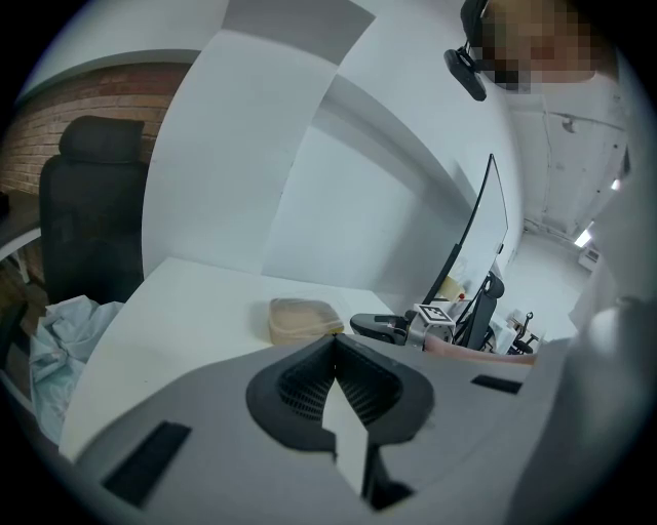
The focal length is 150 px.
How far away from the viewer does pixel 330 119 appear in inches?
19.42

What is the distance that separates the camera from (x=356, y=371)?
81 mm

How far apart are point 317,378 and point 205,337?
0.255m

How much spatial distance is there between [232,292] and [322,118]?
27.37 inches

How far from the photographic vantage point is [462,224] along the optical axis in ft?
3.616

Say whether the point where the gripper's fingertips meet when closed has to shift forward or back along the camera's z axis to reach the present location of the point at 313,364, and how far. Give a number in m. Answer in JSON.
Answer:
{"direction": "back", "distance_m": 0.030}

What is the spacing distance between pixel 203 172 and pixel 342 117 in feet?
1.847

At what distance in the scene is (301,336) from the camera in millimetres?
274

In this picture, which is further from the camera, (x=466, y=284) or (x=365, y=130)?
(x=466, y=284)

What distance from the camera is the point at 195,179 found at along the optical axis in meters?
0.303

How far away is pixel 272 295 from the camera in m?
0.410

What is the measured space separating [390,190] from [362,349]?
820mm

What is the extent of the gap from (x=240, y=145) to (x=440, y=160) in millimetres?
831

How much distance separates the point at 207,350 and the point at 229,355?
0.038 meters

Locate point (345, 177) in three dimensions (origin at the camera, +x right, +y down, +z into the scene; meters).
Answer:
(0.067, -0.364, 0.625)

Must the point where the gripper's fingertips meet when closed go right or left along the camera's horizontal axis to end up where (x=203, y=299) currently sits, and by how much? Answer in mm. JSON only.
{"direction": "left", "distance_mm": 288}

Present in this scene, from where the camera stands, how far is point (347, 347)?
9.0cm

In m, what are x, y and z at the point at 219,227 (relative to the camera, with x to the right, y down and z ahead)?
(-0.313, -0.096, 0.378)

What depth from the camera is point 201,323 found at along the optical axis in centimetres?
23.2

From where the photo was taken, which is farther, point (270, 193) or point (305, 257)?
point (305, 257)

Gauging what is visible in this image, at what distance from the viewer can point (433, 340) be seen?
0.218m

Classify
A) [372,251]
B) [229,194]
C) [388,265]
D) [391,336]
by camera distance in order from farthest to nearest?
[388,265]
[372,251]
[229,194]
[391,336]

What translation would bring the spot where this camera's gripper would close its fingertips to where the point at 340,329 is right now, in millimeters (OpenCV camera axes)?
(15, 99, 215)

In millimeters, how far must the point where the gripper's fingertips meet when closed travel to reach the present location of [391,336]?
204

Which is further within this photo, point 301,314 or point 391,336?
point 301,314

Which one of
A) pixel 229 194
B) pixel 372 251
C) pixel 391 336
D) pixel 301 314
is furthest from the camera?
pixel 372 251

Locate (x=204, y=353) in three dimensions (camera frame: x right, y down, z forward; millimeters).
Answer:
(-202, 150, 188)
